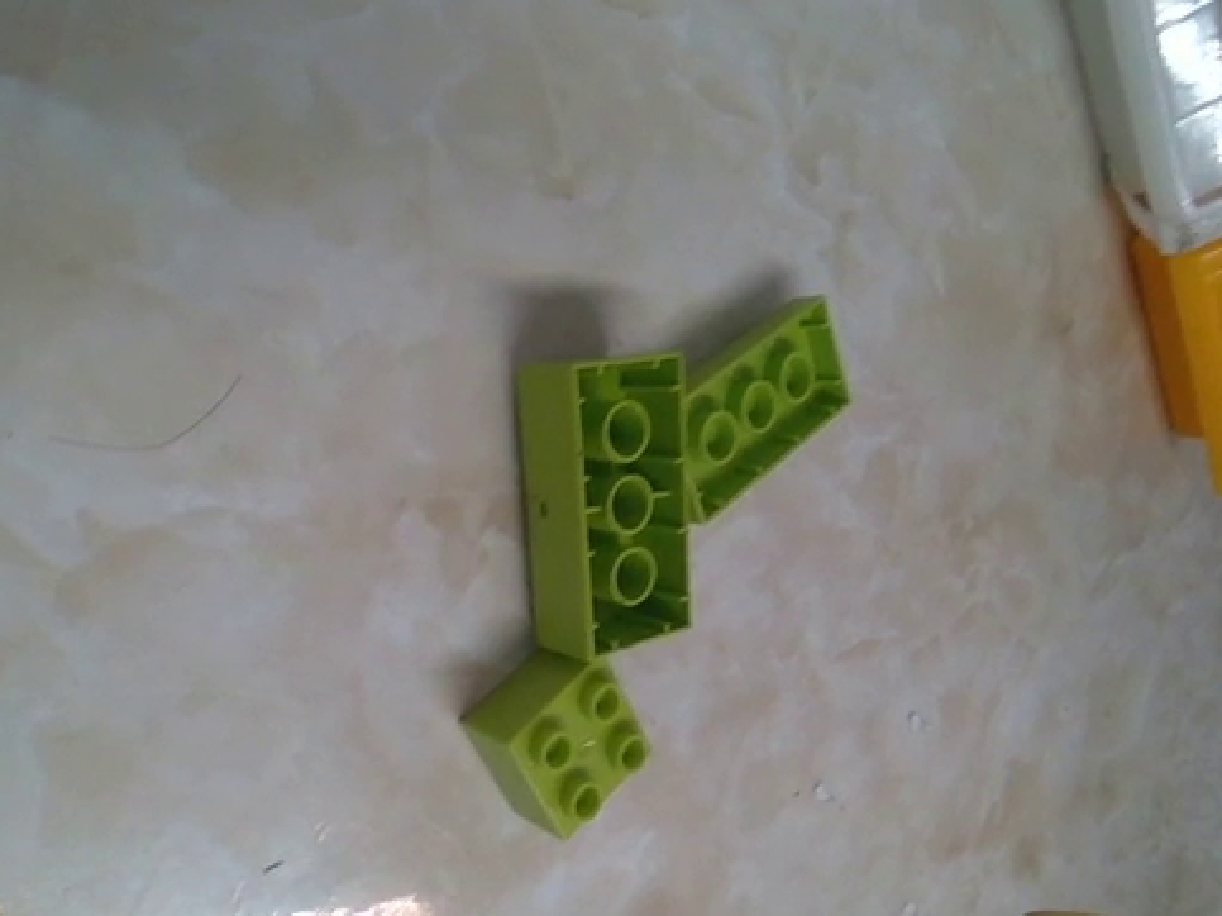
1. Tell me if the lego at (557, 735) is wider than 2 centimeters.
yes
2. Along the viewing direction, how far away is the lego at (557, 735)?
21.5 centimeters
